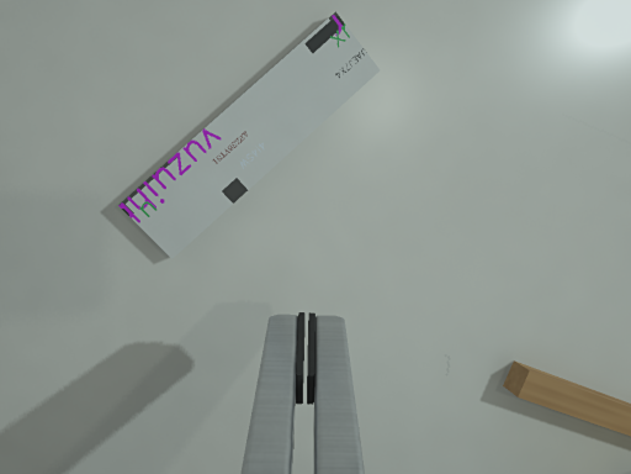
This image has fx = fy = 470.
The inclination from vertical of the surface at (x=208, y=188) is 90°.
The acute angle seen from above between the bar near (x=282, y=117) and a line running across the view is 41°.
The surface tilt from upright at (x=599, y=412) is 90°.
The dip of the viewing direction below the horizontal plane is 75°.
